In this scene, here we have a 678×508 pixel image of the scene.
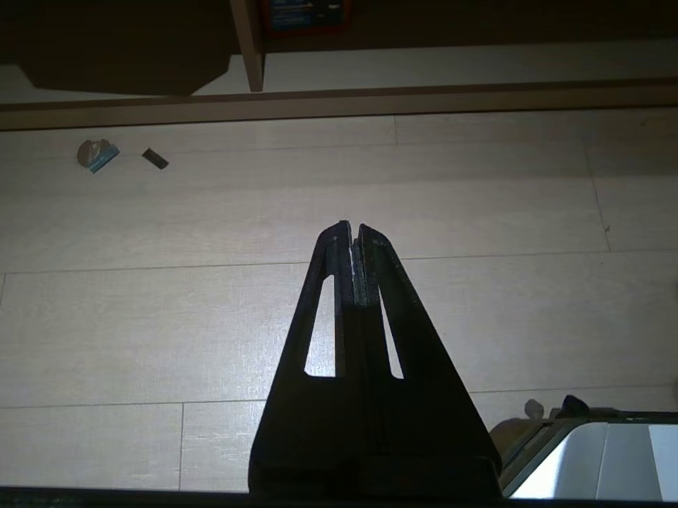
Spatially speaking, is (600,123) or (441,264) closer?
(441,264)

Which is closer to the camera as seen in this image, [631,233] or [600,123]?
[631,233]

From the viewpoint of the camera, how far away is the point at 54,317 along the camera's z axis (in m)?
0.657

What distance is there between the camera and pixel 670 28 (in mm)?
757

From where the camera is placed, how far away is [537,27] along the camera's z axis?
75.1 centimetres

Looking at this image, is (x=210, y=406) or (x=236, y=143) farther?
(x=236, y=143)

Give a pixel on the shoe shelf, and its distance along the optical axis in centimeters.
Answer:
(296,99), 72.2 centimeters

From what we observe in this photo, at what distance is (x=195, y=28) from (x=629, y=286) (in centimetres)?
78.6

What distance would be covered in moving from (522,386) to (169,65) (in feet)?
2.352

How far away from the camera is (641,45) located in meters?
0.746

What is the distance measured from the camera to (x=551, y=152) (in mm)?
773

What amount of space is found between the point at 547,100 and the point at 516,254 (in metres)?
0.264

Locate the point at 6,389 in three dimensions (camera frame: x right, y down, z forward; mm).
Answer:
(-479, 195, 622)

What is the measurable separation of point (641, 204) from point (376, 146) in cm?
43.0

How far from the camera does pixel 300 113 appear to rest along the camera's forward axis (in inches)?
29.87

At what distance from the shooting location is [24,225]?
700 mm

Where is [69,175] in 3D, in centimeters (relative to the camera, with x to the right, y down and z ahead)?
(-44.6, -13.0, 72.7)

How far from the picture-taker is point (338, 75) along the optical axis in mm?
715
